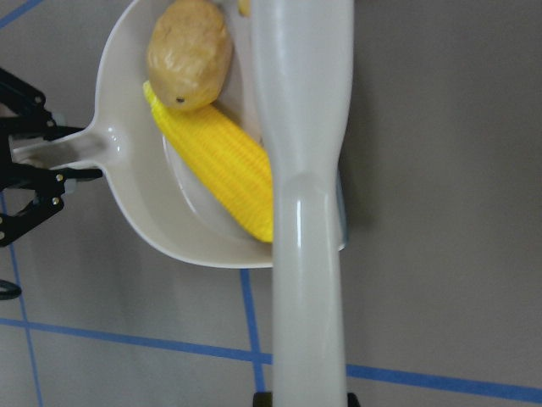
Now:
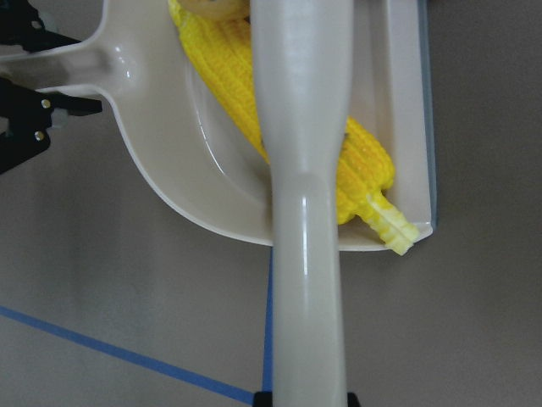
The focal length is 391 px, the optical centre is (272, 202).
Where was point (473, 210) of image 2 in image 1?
[362, 165]
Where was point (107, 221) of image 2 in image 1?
[122, 238]
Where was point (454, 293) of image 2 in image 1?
[365, 232]
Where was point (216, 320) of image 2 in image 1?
[210, 296]
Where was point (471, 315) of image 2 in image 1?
[380, 247]
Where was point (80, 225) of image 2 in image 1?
[104, 246]
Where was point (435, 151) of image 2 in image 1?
hidden
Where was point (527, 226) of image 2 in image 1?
[400, 168]
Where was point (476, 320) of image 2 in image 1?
[385, 250]
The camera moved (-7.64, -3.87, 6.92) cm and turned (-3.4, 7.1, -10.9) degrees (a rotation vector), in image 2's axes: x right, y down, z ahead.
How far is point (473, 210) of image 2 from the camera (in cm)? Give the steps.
Match in image 1: (362, 165)
Lens distortion: small
Without the rotation = (362, 165) rotated by (3.4, -7.1, 10.9) degrees = (320, 156)
Disparity in x = 320 - 473 = -153 px
Pixels from centre = 320 - 272 = 48 px
Depth = (focal length · move right - pixels from centre · move ahead) / disparity = (391 · (-7.64) - 48 · 6.92) / (-153) = (-2987.24 - 332.16) / (-153) = -3319.4 / (-153) = 21.7 cm
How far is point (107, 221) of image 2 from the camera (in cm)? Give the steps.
Match in image 1: (122, 238)
Lens distortion: small
Without the rotation = (122, 238) rotated by (3.4, -7.1, 10.9) degrees = (62, 181)
Disparity in x = 62 - 107 = -45 px
Pixels from centre = 62 - 272 = -210 px
Depth = (focal length · move right - pixels from centre · move ahead) / disparity = (391 · (-7.64) - (-210) · 6.92) / (-45) = (-2987.24 - (-1453.2)) / (-45) = -1534.04 / (-45) = 34.1 cm
